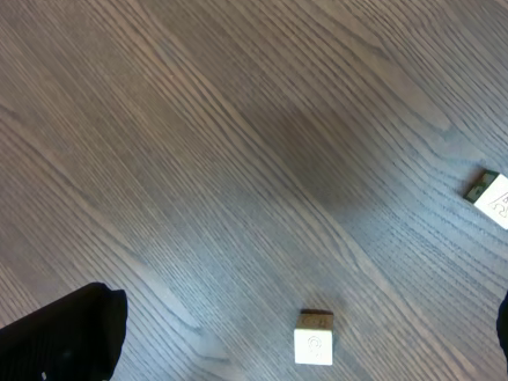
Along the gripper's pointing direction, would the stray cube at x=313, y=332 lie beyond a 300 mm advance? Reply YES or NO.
NO
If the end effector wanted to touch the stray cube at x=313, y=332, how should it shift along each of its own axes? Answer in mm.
13 right / 175 down / 143 forward
